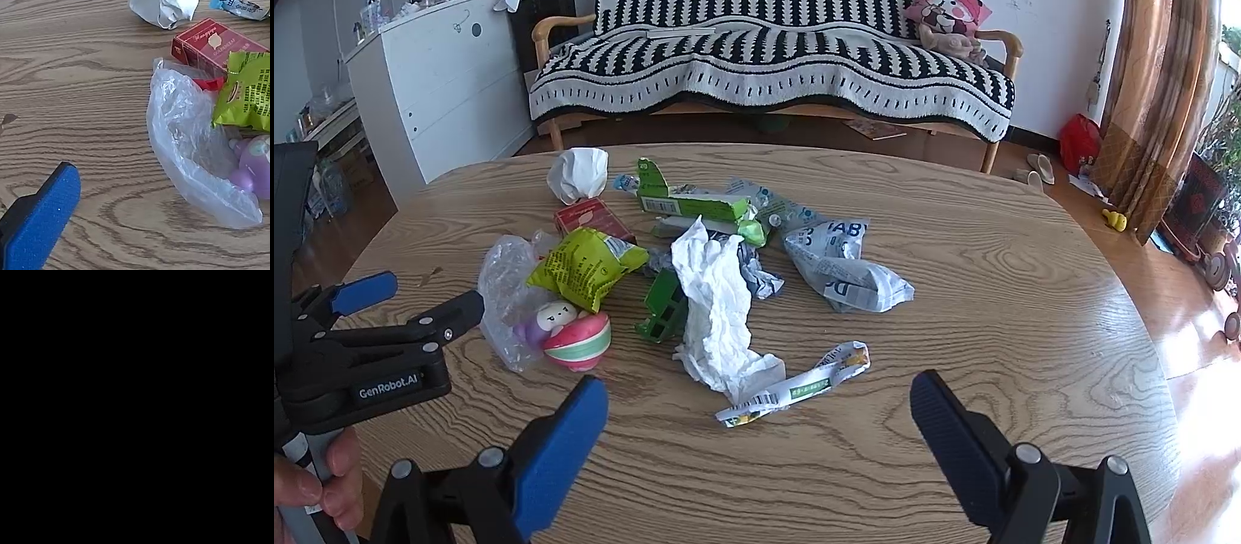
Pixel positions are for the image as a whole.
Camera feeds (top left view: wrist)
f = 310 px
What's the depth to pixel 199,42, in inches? roughly 10.8 inches
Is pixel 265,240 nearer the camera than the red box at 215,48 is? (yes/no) yes
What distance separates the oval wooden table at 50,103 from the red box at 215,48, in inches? roughly 6.9 inches
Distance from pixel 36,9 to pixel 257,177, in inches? roughly 15.8 inches
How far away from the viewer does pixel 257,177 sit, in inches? roughly 7.1 inches
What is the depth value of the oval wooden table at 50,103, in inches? roughly 12.2 inches
